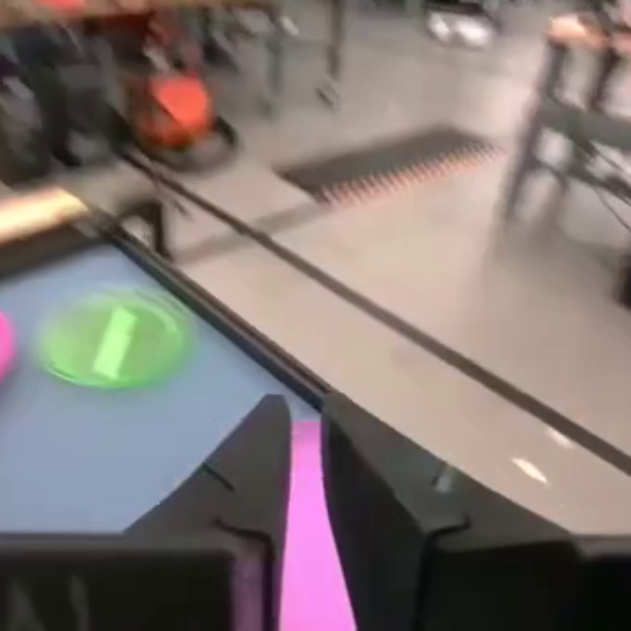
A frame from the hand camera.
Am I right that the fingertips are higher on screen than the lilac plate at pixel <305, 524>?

Yes.

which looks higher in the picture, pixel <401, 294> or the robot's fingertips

Pixel <401, 294>.

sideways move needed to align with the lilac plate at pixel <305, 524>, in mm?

Right 33 mm.

